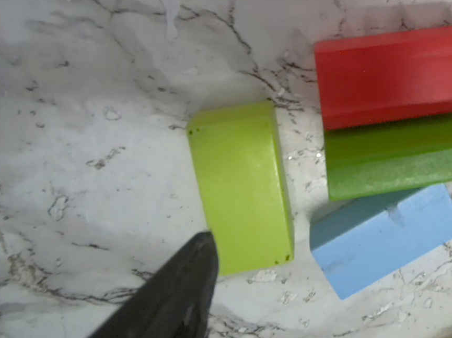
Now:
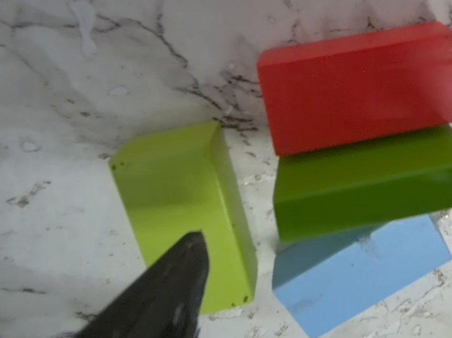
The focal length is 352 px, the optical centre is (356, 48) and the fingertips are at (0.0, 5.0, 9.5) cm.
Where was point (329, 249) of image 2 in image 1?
[361, 216]
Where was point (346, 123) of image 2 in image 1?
[381, 106]
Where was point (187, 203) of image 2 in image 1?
[240, 173]
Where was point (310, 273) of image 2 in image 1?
[344, 236]
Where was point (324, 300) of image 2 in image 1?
[354, 263]
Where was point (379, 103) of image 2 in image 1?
[409, 90]
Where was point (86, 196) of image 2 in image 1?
[153, 162]
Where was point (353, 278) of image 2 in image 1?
[380, 243]
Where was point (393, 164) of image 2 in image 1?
[422, 139]
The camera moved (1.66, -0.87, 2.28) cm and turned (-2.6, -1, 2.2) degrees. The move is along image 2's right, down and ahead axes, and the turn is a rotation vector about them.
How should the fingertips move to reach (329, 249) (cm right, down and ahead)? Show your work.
Match in image 1: (361, 216)
Lens distortion: small
With the camera's turn undone = (361, 216) rotated by (2.6, 1, -2.2) degrees = (373, 196)
Disparity in y = 196 − 249 = -53 px
Pixels from centre = 196 − 48 = 148 px
Depth = (focal length × move down − pixels from centre × move ahead) ÷ disparity = (352 × (-0.87) − 148 × 2.28) ÷ (-53) = (-306.24 − 337.44) ÷ (-53) = -643.68 ÷ (-53) = 12.1 cm
Right of the camera ≈ -0.9 cm
Down from the camera ≈ 6.5 cm
From the fingertips = (right, down, depth) − fingertips = (-0.9, 6.5, 12.1) − (0.0, 5.0, 9.5) = (-0.9, 1.5, 2.6) cm
Between the fingers? no
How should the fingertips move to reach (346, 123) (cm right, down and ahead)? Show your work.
Match in image 1: (381, 106)
Lens distortion: small
With the camera's turn undone = (381, 106) rotated by (2.6, 1, -2.2) degrees = (389, 89)
Disparity in x = 389 − 346 = 43 px
Pixels from centre = 389 − 356 = 33 px
Depth = (focal length × move right − pixels from centre × move ahead) ÷ disparity = (352 × 1.66 − 33 × 2.28) ÷ 43 = (584.32 − 75.24) ÷ 43 = 509.08 ÷ 43 = 11.8 cm
Right of the camera = (x − centre x) × depth ÷ focal length = (346 − 356) × 11.8 ÷ 352 = -0.3 cm
Down from the camera = (y − centre y) × depth ÷ focal length = (123 − 48) × 11.8 ÷ 352 = 2.5 cm
From the fingertips = (right, down, depth) − fingertips = (-0.3, 2.5, 11.8) − (0.0, 5.0, 9.5) = (-0.3, -2.5, 2.3) cm
Between the fingers? no
